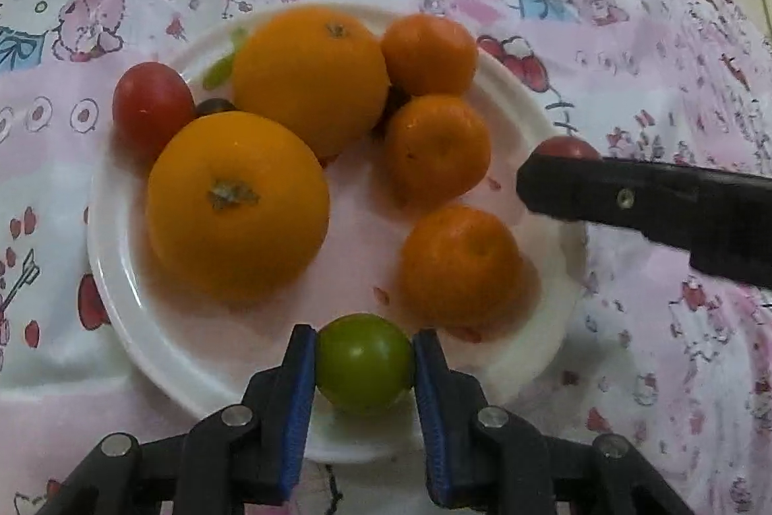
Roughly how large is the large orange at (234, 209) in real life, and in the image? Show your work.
Physical size: about 5.8 cm
Edge pixels: (185, 283), (288, 130)
Size in pixels = sqrt((288 - 185)^2 + (283 - 130)^2) = 184 px
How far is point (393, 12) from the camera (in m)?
0.182
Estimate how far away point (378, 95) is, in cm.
15.1
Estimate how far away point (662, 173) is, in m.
0.079
